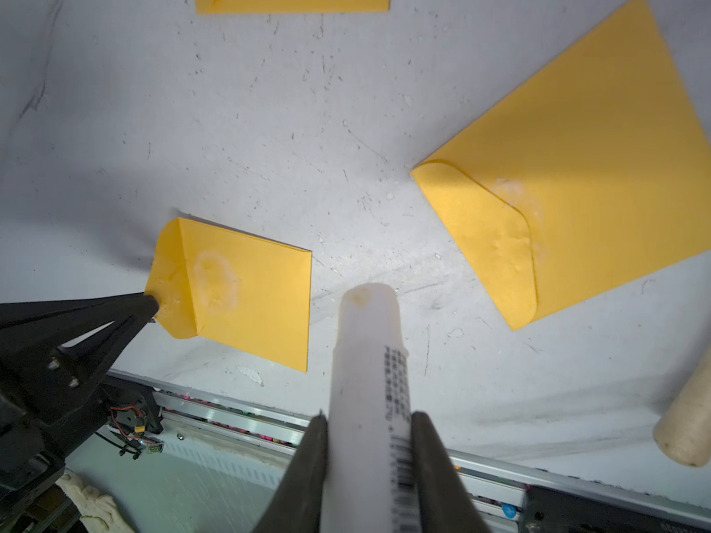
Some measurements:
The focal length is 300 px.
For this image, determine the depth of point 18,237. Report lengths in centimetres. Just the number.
33

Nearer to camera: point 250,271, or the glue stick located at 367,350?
glue stick located at 367,350

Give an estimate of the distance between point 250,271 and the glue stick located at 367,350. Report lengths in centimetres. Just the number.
17

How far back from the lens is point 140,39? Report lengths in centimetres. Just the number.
19

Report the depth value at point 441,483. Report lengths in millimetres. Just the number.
65

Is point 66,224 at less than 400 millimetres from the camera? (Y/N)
Y

